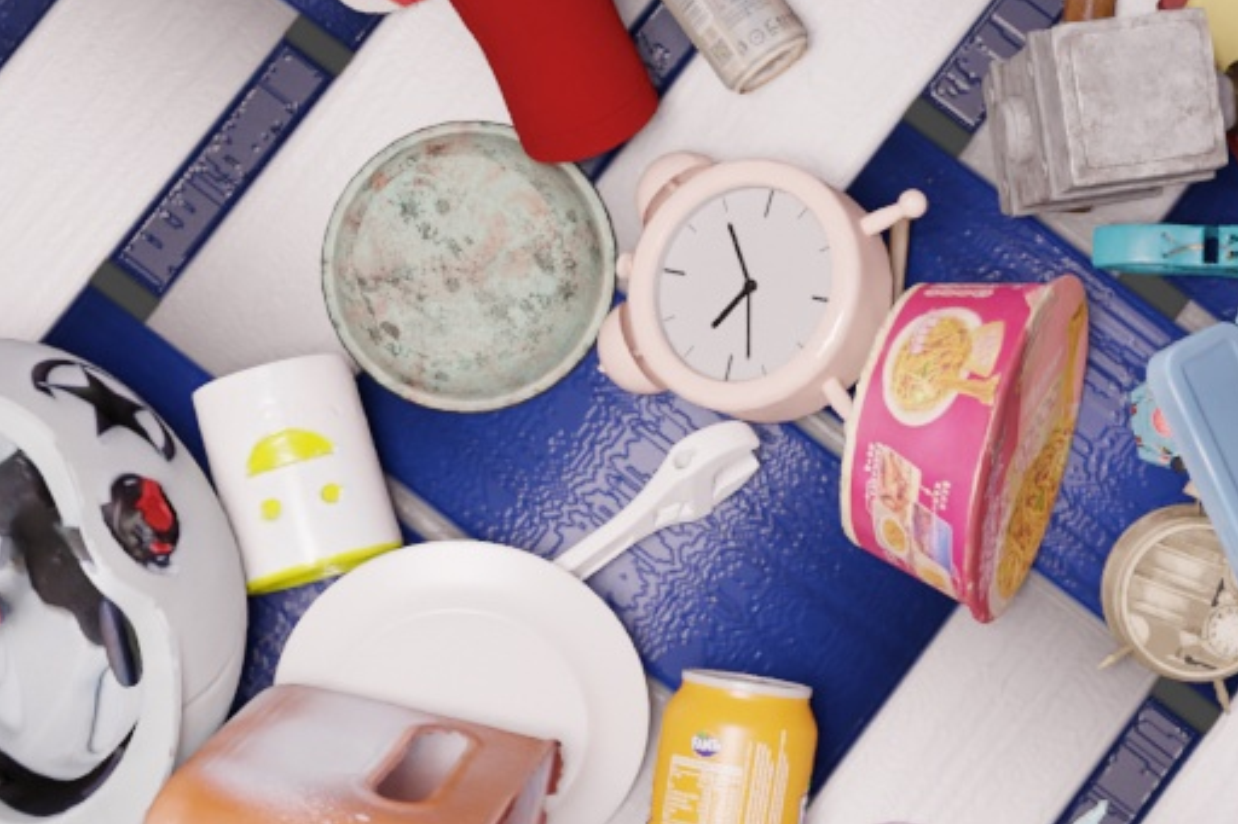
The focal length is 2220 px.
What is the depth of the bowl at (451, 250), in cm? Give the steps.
Edge pixels: (320, 267), (616, 267)
True size ≈ 15.5 cm
Size in the image = 616 - 320 = 296 px
Distance from the camera = focal length · true size / size in the image = 2220 · 15.5 / 296 = 116.2 cm
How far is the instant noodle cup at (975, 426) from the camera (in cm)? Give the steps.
Edge pixels: (982, 283), (982, 622)
True size ≈ 16.9 cm
Size in the image = 622 - 283 = 339 px
Distance from the camera = focal length · true size / size in the image = 2220 · 16.9 / 339 = 110.7 cm
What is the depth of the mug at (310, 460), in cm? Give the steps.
Edge pixels: (265, 363), (329, 578)
True size ≈ 11.5 cm
Size in the image = √((329 - 265)² + (578 - 363)²) = 224 px
Distance from the camera = focal length · true size / size in the image = 2220 · 11.5 / 224 = 114.0 cm
